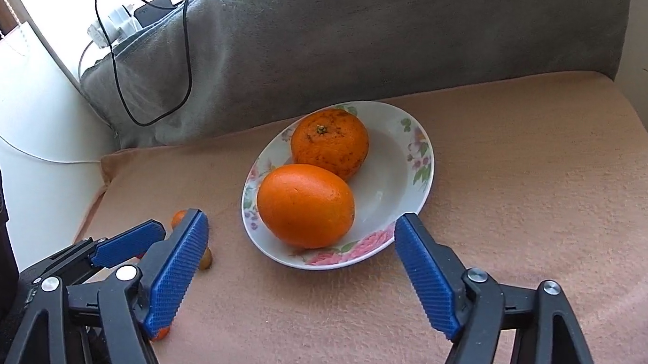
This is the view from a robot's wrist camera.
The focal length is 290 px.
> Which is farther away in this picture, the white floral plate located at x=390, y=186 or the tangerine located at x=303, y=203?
The white floral plate.
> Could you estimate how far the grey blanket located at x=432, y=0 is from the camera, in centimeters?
Around 21.0 cm.
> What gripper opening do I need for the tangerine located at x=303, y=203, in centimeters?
Around 7.3 cm.
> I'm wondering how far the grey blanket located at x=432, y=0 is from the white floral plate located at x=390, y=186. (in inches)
Around 6.6 in.
